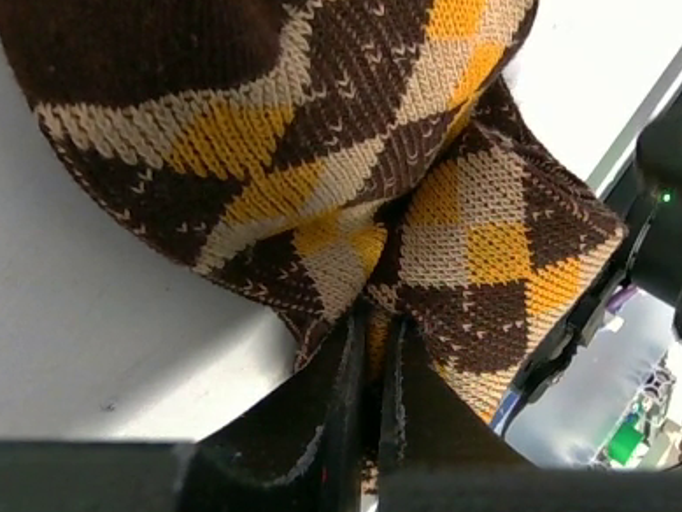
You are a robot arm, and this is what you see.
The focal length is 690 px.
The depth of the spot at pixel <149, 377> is 5 inches.
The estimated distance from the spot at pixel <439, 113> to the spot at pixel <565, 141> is 5 inches.
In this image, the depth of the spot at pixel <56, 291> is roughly 4 inches.
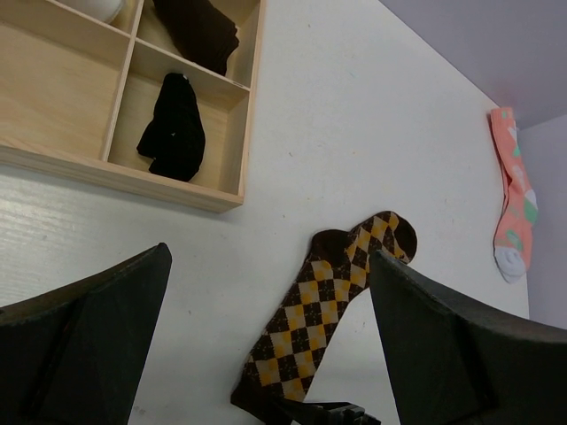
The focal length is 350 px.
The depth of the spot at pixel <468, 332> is 3 inches.
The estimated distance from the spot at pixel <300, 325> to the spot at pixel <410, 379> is 11 inches.
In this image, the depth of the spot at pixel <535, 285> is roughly 28 inches.
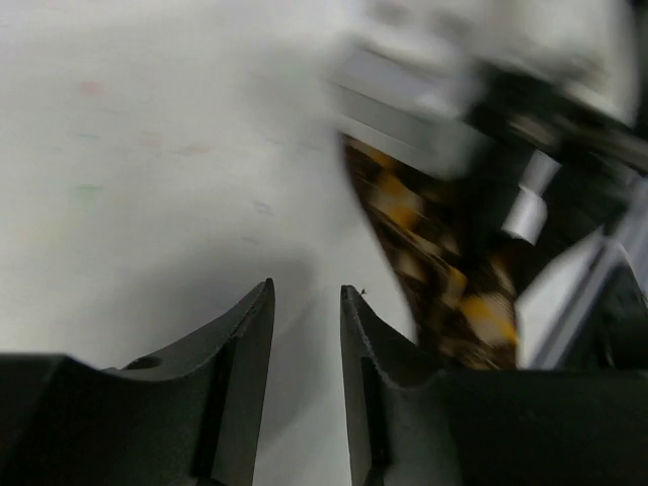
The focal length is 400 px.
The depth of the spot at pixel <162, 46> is 6 inches.
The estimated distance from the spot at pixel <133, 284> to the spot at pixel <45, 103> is 3 inches.
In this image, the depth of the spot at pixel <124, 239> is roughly 6 inches.
